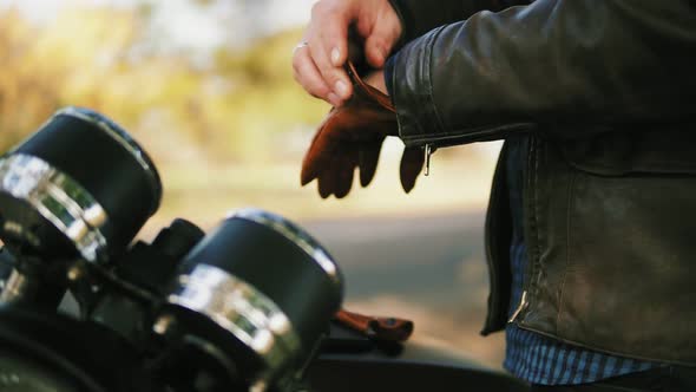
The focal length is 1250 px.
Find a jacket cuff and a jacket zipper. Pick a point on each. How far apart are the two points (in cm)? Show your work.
Jacket cuff: at (414, 91), depth ≈ 148.6 cm
Jacket zipper: at (527, 213), depth ≈ 155.8 cm
Offset in the image plane ≈ 20.5 cm
Depth offset = 155.8 - 148.6 = 7.2 cm
Total distance = sqrt(offset in the image plane^2 + depth offset^2) = sqrt(20.5^2 + 7.2^2) = 21.7 cm
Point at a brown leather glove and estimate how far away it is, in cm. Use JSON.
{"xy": [356, 143], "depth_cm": 163.1}
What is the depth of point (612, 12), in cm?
138.5
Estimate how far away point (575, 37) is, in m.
1.40
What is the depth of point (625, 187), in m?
1.49
